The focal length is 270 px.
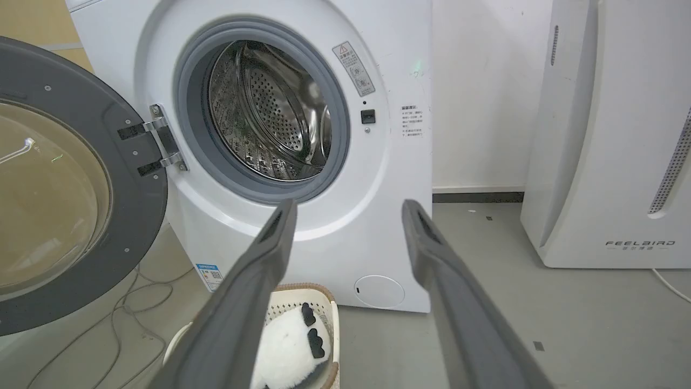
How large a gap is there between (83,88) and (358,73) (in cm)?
44.4

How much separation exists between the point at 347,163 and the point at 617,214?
599mm

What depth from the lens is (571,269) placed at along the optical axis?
67.0 centimetres

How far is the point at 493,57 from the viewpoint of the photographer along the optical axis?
75.3 centimetres

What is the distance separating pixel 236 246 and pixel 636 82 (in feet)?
2.75

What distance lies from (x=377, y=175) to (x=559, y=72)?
459mm

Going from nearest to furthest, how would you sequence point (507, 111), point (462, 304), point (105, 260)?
point (462, 304)
point (105, 260)
point (507, 111)

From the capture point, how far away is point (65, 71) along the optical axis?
0.39m

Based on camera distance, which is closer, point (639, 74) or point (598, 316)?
point (639, 74)

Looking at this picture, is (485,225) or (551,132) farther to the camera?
(485,225)

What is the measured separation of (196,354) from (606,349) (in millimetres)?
757

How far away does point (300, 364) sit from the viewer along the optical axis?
475 mm

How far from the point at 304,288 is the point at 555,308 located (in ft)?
1.87

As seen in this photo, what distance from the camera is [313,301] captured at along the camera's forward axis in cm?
55.8

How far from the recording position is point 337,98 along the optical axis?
0.42m

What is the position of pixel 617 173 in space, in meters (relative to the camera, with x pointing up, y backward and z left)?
(0.033, -0.506, -0.543)

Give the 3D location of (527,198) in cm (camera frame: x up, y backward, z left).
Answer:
(-2.3, -76.8, -53.8)

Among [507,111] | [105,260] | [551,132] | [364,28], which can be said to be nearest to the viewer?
[364,28]

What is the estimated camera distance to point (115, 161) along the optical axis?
1.511 feet

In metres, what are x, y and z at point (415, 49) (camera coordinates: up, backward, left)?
(0.185, -0.348, -0.095)

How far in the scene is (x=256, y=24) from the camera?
395 mm

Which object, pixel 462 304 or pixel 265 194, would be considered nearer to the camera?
pixel 462 304

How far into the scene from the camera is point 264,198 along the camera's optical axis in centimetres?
55.4
